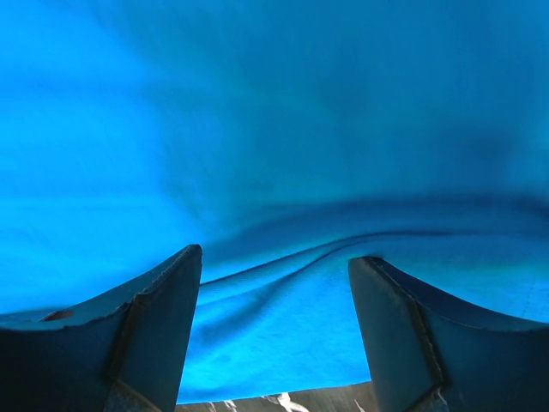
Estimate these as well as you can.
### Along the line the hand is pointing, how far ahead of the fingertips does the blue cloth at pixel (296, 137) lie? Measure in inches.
Around 0.8 inches.

